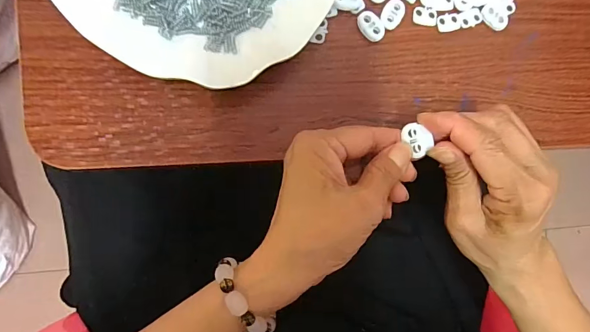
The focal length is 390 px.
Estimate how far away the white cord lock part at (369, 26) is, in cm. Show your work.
Endpoints: (360, 13), (381, 39)
Actual size ≈ 2.4 cm
Size in pixels = √((381 − 360)² + (39 − 13)²) = 33 px
Distance = focal length × actual size ÷ size in pixels = 390 × 2.4 ÷ 33 = 28.4 cm
